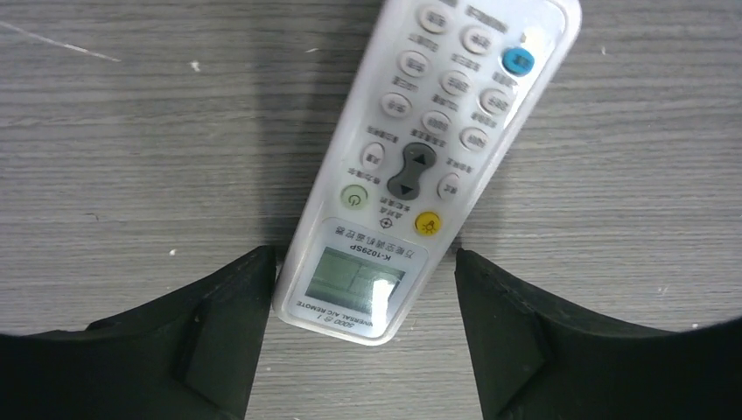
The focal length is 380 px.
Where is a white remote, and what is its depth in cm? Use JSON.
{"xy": [465, 56], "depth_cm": 9.8}
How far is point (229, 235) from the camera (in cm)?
14.6
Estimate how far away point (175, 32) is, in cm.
11.2
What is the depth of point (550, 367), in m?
0.073
